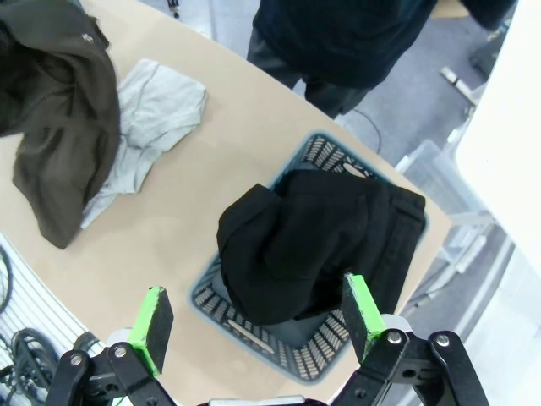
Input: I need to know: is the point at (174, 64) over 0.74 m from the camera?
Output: no
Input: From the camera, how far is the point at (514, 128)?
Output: 0.587 m
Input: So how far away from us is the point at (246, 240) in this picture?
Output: 0.350 m
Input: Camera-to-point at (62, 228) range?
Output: 0.462 m
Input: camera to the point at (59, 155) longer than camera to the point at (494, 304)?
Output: no
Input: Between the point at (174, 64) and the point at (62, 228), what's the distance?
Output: 0.376 m
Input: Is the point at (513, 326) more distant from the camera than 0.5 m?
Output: yes
